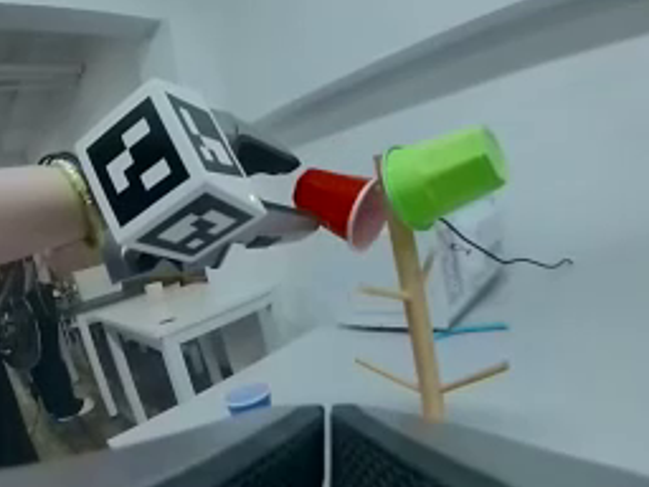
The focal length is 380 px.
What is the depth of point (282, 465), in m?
0.083
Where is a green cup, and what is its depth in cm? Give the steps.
Pixel: (432, 178)
Endpoints: (385, 195), (505, 163)
Span in pixels = sqrt((505 - 385)^2 + (195 - 163)^2) = 124 px
Real span ≈ 8.9 cm
Distance = focal length * real span / span in pixels = 380 * 8.9 / 124 = 27.3 cm
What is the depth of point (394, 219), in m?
0.314
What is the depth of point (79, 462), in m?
0.064
